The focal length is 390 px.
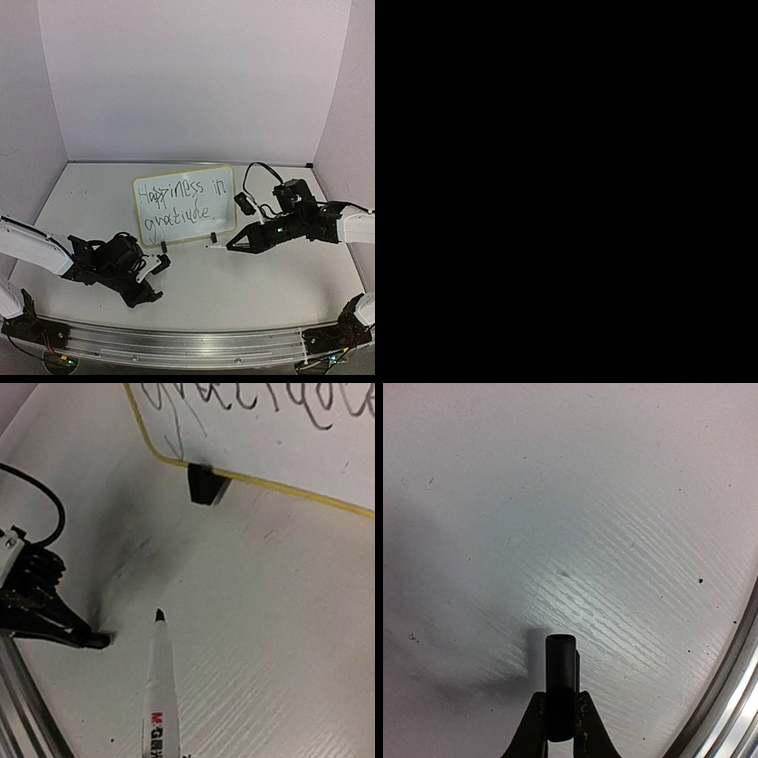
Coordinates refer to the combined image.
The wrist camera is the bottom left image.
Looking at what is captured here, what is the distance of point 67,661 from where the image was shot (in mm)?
339

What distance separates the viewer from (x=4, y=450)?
570 millimetres

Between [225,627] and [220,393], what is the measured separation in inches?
6.15

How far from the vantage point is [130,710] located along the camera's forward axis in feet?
0.938

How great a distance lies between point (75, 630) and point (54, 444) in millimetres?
285

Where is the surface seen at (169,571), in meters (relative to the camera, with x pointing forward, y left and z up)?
(0.307, 0.014, 0.000)

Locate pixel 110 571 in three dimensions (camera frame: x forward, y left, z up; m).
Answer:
(0.343, 0.069, 0.000)

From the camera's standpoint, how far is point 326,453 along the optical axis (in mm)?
207

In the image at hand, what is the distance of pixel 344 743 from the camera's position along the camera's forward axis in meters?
0.200

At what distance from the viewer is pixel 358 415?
0.173 metres

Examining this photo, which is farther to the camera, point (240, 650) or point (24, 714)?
point (24, 714)

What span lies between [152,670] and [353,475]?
16.4 centimetres

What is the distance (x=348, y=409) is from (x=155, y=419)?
160 millimetres

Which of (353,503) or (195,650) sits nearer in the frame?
(353,503)

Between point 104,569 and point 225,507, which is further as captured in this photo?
point 104,569

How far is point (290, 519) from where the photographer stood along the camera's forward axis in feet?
0.867

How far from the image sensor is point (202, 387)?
22.9cm
